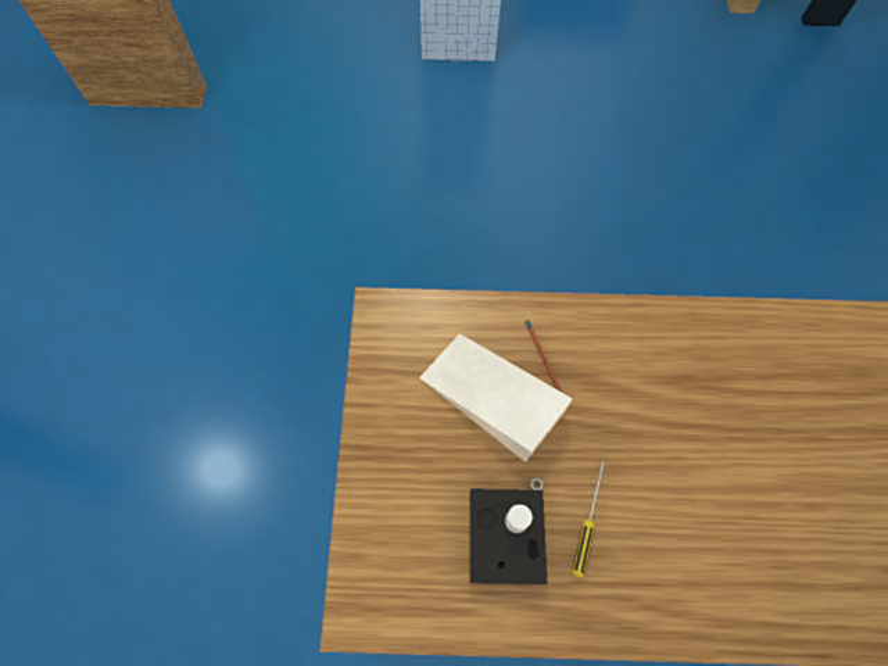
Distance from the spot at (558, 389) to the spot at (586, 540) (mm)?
roughly 216mm
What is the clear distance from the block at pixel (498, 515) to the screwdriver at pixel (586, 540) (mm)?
roughly 36mm
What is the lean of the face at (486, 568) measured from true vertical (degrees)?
roughly 90°
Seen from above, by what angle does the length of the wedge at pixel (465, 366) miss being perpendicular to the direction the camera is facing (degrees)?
roughly 40°
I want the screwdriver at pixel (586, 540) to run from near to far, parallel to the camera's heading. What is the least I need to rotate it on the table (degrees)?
roughly 17°
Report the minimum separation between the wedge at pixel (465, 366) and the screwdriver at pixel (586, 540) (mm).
roughly 83mm
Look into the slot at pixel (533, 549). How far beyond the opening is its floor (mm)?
roughly 11mm
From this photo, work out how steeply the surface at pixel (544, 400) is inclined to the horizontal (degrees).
roughly 17°
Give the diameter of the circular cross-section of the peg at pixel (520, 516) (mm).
roughly 30mm
